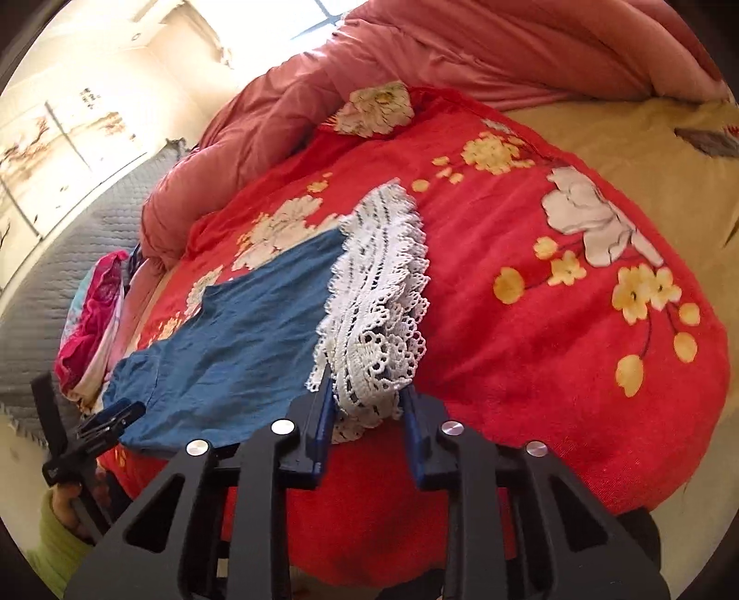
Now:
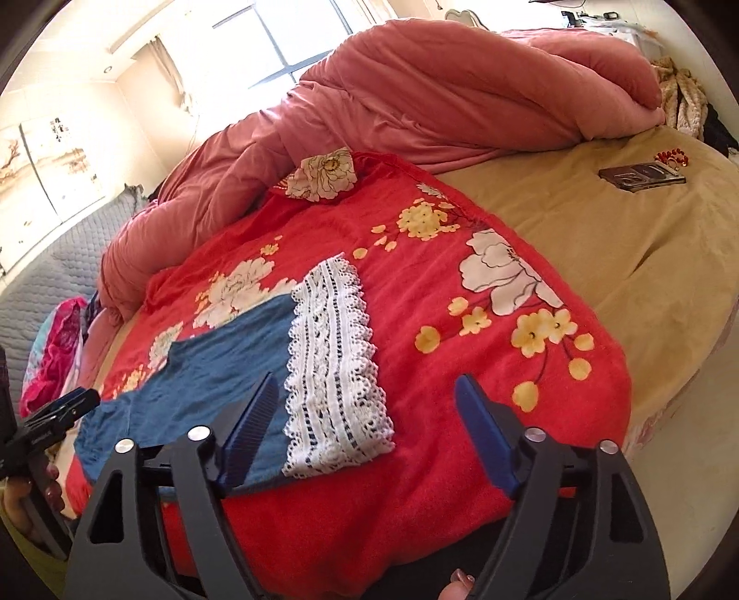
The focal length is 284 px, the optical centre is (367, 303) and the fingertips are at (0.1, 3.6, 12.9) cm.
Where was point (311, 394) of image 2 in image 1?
[349, 337]
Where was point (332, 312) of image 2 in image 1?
[380, 243]
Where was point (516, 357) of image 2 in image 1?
[617, 322]
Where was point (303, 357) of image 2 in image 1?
[344, 296]
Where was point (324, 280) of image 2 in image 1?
[375, 210]
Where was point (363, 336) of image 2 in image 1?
[416, 268]
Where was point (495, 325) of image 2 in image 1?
[591, 277]
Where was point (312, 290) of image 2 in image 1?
[364, 222]
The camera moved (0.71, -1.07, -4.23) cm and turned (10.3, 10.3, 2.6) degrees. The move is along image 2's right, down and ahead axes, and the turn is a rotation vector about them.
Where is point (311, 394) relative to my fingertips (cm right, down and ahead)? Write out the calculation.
Match in image 1: (349, 337)
Lens distortion: too large to triangulate
Estimated depth ≈ 17.4 cm
Right of the camera ≈ -3.6 cm
Down from the camera ≈ 5.8 cm
Offset = (right, down, depth) - fingertips = (-3.6, 5.8, 17.4) - (0.1, 3.6, 12.9) = (-3.7, 2.2, 4.5) cm
Between the fingers? no
